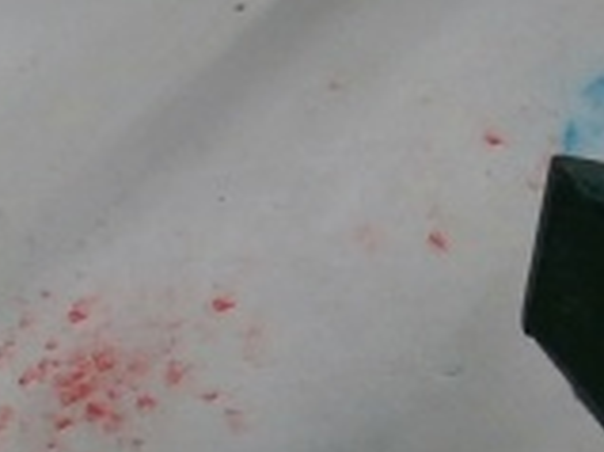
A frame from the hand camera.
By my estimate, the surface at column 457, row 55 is 8.1 inches from the camera.
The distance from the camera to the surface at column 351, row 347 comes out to 6.4 inches.
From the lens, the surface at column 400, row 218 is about 7.0 inches away.
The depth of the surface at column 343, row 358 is 6.3 inches.
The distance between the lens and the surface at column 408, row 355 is 6.3 inches.
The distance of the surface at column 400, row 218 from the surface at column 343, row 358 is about 1.4 inches.
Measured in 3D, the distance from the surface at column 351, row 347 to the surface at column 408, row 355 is 0.4 inches.
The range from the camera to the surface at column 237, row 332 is 6.6 inches.
